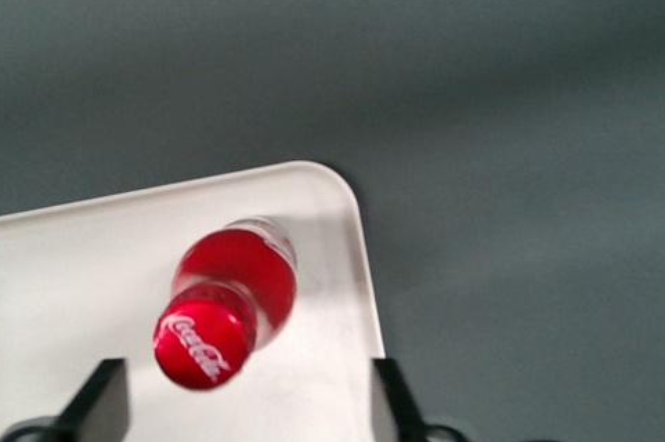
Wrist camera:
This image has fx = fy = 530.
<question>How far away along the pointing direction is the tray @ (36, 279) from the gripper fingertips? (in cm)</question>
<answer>17.4</answer>
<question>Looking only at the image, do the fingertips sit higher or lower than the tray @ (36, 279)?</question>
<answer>lower</answer>
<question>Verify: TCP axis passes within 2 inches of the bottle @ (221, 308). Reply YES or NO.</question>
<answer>YES</answer>
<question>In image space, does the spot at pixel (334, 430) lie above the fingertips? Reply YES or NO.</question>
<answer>NO</answer>
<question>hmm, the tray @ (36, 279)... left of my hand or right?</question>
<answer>left</answer>
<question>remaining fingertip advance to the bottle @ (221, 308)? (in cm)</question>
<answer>0.5</answer>
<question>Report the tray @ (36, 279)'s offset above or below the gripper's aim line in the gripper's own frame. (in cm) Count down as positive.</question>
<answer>2.2</answer>
